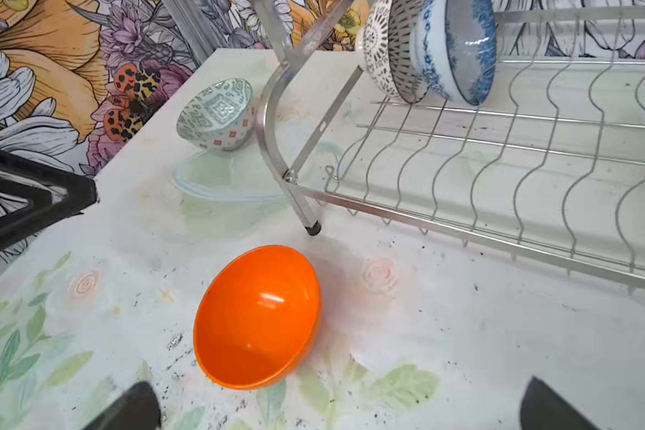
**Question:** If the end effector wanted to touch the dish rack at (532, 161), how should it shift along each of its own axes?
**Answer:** 19.9 centimeters to the right; 5.3 centimeters down; 27.5 centimeters forward

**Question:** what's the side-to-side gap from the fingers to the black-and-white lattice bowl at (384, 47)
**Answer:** 4.9 centimeters to the right

